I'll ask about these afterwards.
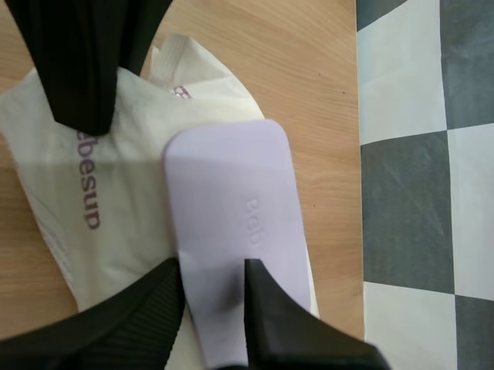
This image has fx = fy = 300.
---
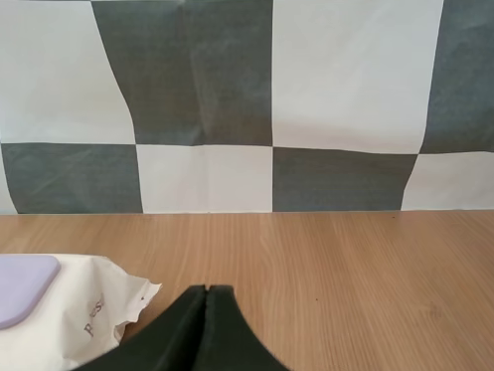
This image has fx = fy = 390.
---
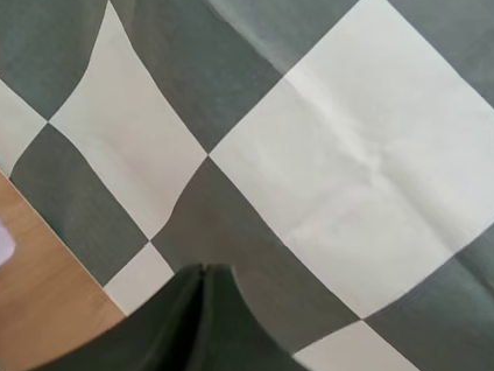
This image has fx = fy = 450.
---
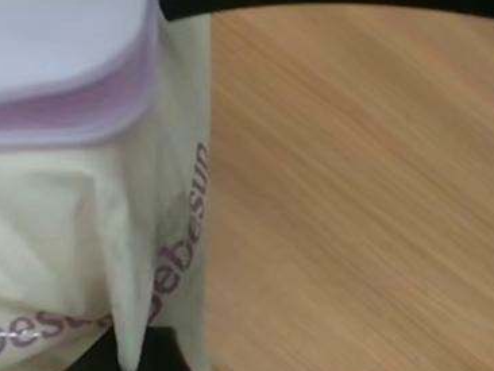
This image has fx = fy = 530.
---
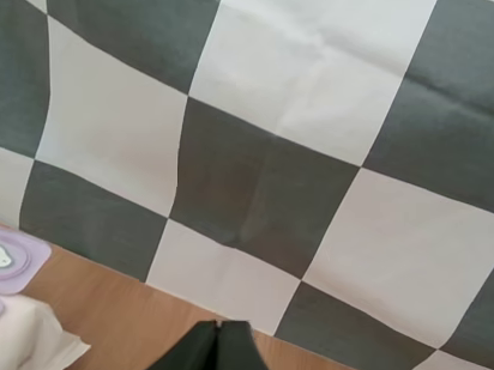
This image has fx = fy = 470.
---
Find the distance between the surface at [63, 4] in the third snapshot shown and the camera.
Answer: 381 mm
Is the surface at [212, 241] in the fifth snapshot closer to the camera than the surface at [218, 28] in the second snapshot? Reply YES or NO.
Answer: NO
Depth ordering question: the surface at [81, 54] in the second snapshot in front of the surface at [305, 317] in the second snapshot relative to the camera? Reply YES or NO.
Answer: NO
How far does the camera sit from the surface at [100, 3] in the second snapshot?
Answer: 350 mm
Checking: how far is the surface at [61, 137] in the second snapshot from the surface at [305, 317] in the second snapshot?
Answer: 331 mm
